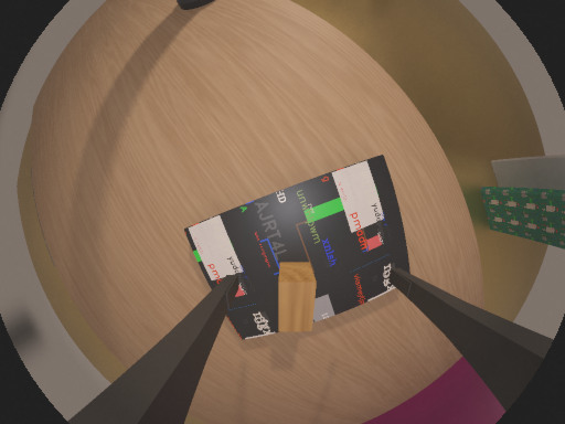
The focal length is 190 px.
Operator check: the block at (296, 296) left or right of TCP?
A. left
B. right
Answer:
A.
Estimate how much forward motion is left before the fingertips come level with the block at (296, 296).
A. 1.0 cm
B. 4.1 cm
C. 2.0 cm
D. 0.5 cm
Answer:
C.
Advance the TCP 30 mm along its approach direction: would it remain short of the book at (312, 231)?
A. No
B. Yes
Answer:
B.
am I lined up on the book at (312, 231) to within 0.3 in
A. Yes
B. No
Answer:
B.
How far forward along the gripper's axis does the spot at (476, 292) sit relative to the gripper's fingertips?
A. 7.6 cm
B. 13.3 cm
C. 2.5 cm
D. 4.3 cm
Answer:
A.
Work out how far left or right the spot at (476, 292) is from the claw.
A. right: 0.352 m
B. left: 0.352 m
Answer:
A.
